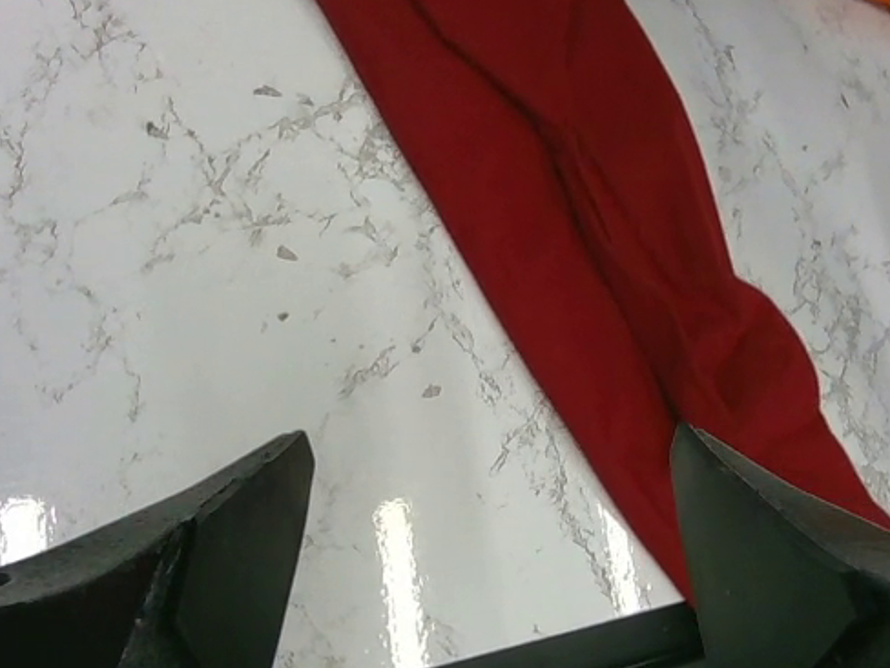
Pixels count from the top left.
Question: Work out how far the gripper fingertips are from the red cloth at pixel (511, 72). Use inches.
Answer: The gap is 13.8 inches.

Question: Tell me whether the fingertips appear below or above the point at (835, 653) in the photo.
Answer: In the photo, the fingertips are above the point at (835, 653).

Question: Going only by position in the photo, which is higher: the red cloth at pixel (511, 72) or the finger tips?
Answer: In the photo, the red cloth at pixel (511, 72) appears higher than the finger tips.

